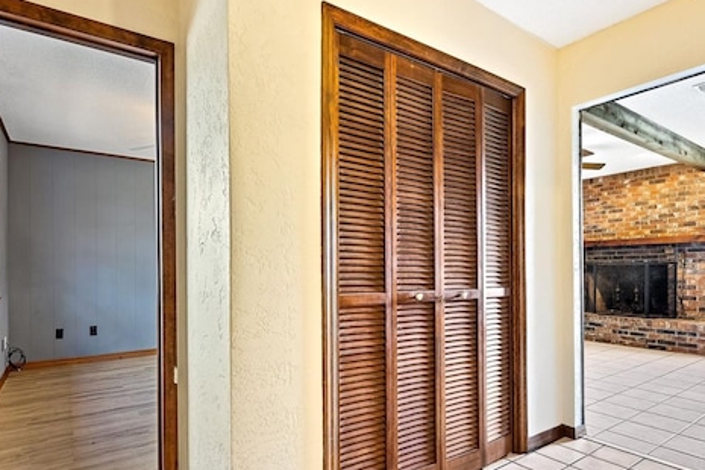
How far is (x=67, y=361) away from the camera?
5.24 metres

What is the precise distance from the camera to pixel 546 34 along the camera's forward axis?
2.80 metres

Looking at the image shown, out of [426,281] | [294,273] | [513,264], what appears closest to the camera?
[294,273]

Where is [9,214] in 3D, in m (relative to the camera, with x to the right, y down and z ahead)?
(-3.57, -0.20, 5.01)

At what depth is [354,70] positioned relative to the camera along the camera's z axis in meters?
2.04

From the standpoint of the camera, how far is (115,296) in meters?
5.66

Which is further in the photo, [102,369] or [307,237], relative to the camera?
[102,369]

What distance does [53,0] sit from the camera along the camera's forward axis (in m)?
1.96

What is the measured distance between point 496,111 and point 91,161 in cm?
484

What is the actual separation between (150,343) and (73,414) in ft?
8.06

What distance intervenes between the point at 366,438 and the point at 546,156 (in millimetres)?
1976

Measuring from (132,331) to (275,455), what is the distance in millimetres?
4754

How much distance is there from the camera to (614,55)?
269 centimetres

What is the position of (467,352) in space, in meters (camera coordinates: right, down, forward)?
(0.61, 0.62, 2.40)

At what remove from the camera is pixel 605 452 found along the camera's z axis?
2.59 metres

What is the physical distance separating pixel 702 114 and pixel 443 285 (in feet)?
11.7

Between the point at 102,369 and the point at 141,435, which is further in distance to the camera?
the point at 102,369

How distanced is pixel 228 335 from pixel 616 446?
247cm

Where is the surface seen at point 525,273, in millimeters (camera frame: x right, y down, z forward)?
(1007, 227, 2652)

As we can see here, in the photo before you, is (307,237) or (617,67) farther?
(617,67)

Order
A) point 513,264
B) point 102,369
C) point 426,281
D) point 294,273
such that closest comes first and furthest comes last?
point 294,273 → point 426,281 → point 513,264 → point 102,369

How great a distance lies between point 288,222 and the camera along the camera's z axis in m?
1.74

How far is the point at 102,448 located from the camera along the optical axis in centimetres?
278
